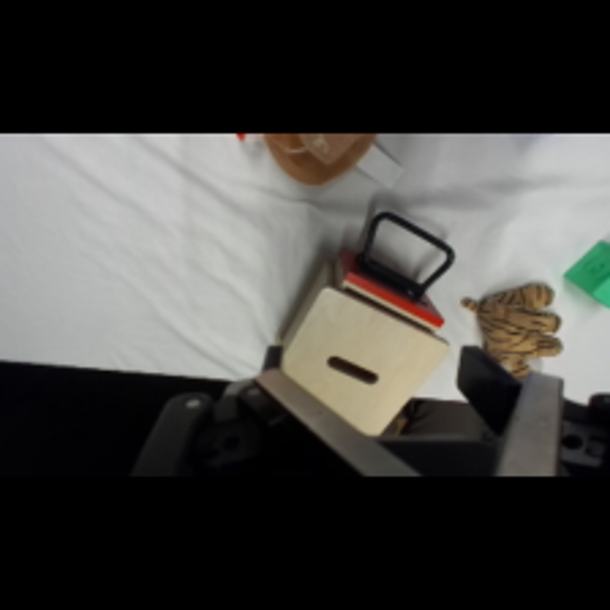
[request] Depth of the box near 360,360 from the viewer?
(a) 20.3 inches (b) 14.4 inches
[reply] (b) 14.4 inches
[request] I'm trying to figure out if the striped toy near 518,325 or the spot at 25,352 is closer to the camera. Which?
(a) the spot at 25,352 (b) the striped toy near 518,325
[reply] (b) the striped toy near 518,325
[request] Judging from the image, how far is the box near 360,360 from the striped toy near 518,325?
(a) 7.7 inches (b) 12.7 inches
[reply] (a) 7.7 inches
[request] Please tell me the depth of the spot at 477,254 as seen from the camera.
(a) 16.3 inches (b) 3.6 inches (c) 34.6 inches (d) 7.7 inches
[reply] (a) 16.3 inches
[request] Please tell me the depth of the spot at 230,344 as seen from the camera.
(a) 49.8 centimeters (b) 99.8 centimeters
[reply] (a) 49.8 centimeters
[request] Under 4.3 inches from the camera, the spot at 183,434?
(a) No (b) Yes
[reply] (b) Yes
